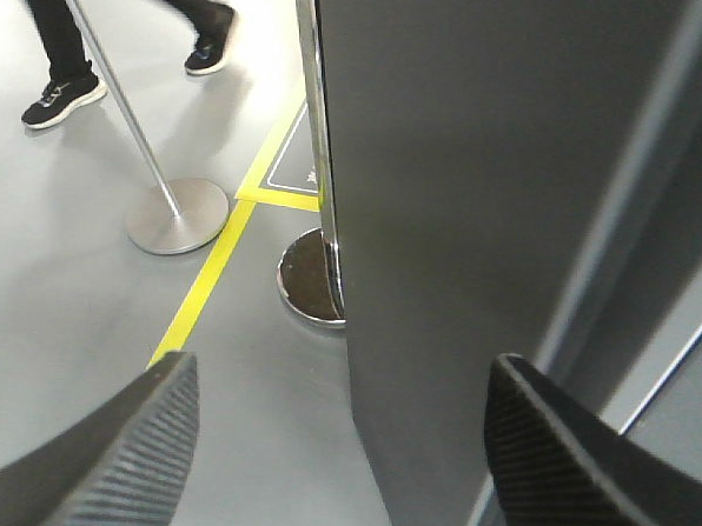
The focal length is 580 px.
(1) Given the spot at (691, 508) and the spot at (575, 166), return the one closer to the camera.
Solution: the spot at (691, 508)
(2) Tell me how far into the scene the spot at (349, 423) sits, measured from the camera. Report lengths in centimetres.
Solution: 121.8 centimeters
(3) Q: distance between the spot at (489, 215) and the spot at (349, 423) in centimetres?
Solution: 97.2 centimeters
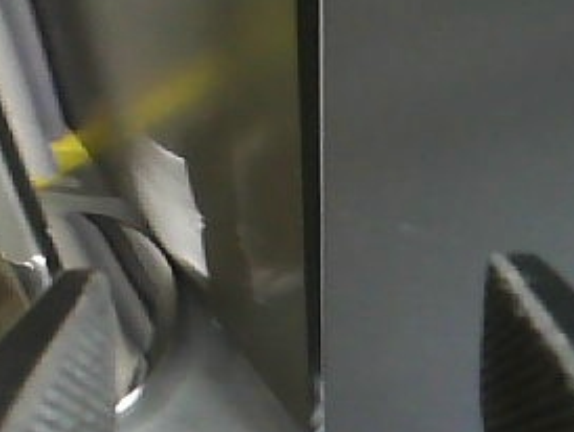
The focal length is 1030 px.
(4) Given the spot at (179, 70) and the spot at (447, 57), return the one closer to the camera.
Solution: the spot at (447, 57)
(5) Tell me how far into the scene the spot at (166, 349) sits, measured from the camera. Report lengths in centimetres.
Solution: 130.0 centimeters
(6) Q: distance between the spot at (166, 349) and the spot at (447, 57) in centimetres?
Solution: 77.0 centimeters
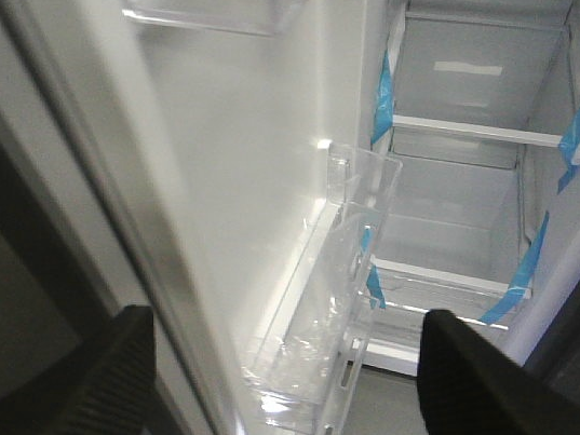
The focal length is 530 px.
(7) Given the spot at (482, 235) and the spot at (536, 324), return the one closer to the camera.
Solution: the spot at (536, 324)
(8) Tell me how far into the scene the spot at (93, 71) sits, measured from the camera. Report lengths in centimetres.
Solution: 12.2 centimeters
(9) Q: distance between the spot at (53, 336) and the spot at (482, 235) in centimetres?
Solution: 118.9 centimeters
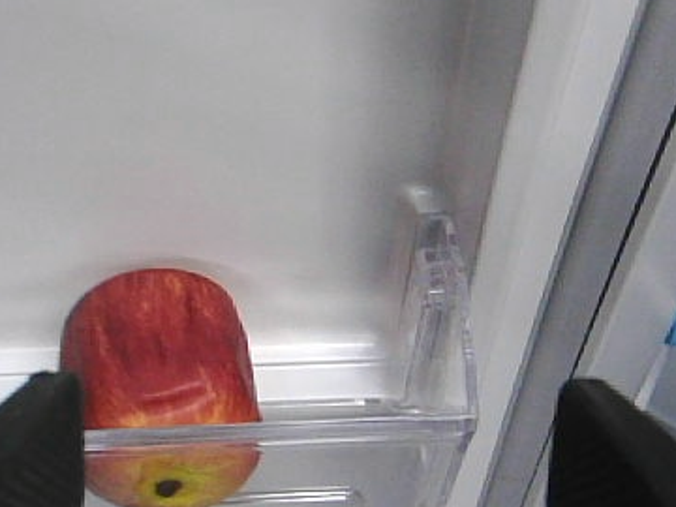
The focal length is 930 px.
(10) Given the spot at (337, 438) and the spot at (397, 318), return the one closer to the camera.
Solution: the spot at (337, 438)
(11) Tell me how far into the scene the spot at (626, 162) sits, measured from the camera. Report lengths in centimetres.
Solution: 27.9 centimeters
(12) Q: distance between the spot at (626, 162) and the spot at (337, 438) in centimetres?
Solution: 12.3 centimeters
